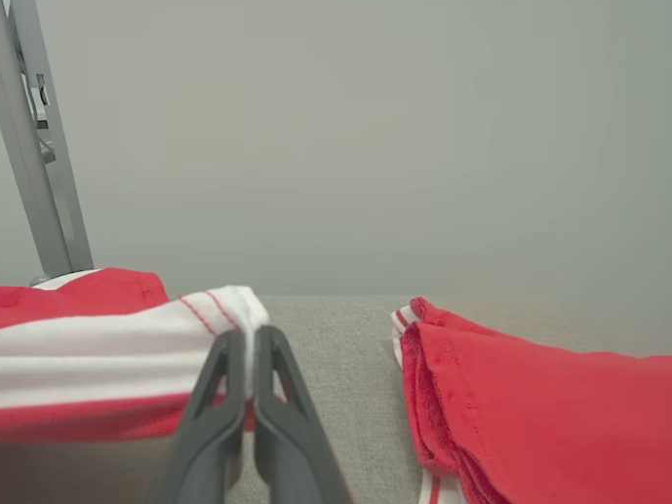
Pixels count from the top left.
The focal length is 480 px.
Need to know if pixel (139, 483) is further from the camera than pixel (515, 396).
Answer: nope
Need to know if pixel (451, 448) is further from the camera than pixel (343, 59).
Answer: nope
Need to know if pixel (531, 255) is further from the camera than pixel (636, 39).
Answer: yep
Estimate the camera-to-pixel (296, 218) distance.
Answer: Around 62.4 cm.
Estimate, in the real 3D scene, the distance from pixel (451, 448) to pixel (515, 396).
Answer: The distance is about 4.2 cm.
